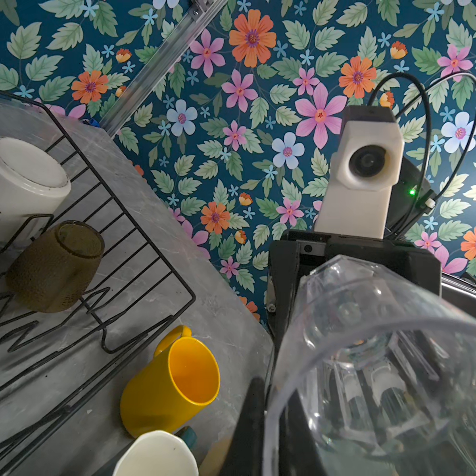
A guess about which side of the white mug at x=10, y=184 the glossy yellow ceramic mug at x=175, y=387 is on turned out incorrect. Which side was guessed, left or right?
Left.

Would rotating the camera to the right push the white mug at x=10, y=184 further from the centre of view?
Yes.

